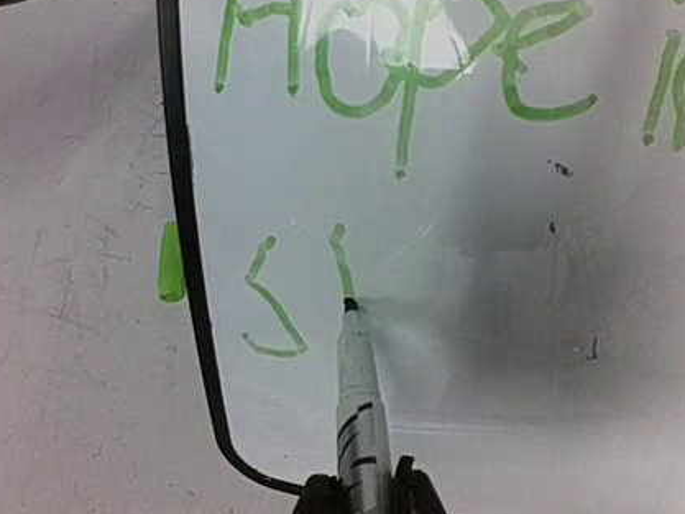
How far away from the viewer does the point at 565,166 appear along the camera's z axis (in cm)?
11.2

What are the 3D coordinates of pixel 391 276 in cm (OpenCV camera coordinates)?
(1.2, 0.5, 13.6)

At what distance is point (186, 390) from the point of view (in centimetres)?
25.2

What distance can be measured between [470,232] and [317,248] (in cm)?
3.7

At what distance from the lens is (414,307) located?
0.14 metres

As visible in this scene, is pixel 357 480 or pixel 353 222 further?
pixel 353 222

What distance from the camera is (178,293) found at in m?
0.27

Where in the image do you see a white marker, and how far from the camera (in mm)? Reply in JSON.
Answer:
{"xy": [355, 411], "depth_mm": 107}

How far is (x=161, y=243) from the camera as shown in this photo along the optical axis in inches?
11.50

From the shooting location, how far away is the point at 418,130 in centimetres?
11.7

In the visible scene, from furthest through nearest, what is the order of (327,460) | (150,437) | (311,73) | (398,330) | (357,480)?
1. (150,437)
2. (327,460)
3. (398,330)
4. (311,73)
5. (357,480)

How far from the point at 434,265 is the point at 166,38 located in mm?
84

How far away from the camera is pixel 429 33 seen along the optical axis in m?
0.11

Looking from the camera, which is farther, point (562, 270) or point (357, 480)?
point (562, 270)

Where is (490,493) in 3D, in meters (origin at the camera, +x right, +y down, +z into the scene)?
(0.046, 0.075, 0.164)

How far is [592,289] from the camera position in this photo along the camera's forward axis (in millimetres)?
123

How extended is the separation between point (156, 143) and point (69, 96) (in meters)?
0.11

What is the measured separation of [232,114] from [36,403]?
221 mm
